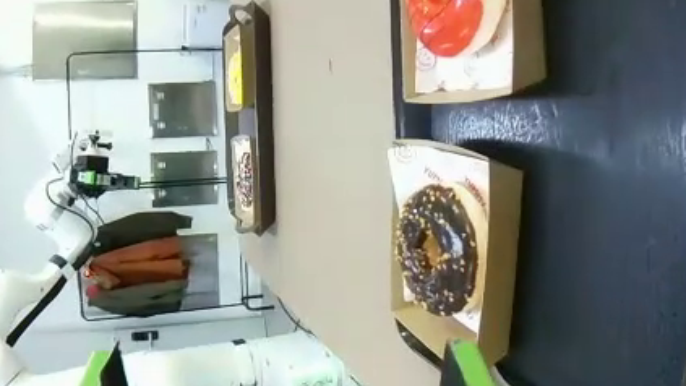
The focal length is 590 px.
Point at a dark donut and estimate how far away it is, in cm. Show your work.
Location: (440, 283)
Edges: (437, 185), (437, 313)
Apparent span = 313 - 185 = 128 px
Real span ≈ 9.0 cm
Distance from the camera = focal length × real span / apparent span = 590 × 9.0 / 128 = 41.5 cm
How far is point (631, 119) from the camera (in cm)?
25.5
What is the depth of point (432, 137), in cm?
44.7
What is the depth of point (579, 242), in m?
0.30
